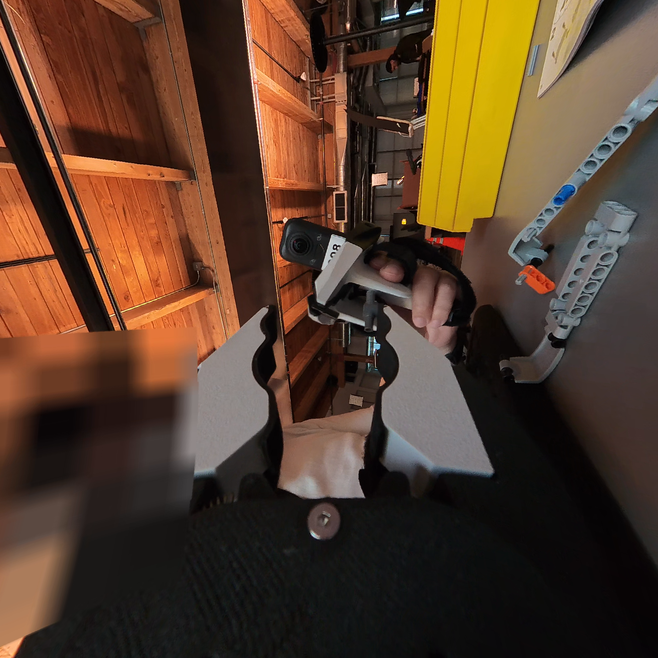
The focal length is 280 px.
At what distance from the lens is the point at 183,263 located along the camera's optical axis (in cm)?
330.4

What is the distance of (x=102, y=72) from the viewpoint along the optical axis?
7.568 feet

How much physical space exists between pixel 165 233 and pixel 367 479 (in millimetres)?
3498

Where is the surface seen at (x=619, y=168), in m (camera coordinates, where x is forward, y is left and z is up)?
(0.140, -0.147, 0.081)

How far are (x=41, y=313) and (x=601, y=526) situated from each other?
302.9 centimetres

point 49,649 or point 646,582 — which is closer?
point 49,649

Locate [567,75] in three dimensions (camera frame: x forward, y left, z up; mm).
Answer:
(206, -178, 189)

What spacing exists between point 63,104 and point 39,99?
672 mm

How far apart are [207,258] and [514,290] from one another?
3.622 m

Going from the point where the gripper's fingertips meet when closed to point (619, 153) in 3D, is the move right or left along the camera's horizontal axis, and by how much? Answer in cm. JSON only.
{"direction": "right", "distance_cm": 15.0}

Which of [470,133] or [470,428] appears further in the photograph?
[470,133]

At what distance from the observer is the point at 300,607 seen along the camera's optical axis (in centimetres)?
4.1

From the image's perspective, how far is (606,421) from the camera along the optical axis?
0.131 metres

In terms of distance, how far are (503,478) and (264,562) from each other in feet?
0.169

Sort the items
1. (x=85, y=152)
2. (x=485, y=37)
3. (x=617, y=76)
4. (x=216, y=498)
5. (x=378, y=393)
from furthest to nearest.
1. (x=85, y=152)
2. (x=485, y=37)
3. (x=617, y=76)
4. (x=378, y=393)
5. (x=216, y=498)

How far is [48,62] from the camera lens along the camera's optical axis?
77.94 inches

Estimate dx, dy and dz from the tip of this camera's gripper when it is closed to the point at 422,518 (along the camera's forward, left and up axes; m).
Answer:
(-0.103, -0.019, -0.048)

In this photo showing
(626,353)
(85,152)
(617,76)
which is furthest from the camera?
(85,152)

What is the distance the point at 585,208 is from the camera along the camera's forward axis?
0.165 meters

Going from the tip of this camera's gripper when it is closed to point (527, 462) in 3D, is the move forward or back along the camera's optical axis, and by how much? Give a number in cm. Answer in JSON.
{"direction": "back", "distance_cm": 9.0}

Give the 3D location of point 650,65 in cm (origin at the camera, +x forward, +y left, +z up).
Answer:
(12.5, -14.6, 11.9)

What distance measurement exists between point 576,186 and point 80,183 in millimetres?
3189

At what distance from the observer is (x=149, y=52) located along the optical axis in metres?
2.602

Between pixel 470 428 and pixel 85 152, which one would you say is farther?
pixel 85 152

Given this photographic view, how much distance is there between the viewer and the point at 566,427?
0.161 meters

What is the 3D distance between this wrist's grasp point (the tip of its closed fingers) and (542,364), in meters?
0.160

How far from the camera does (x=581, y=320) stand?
15.8 cm
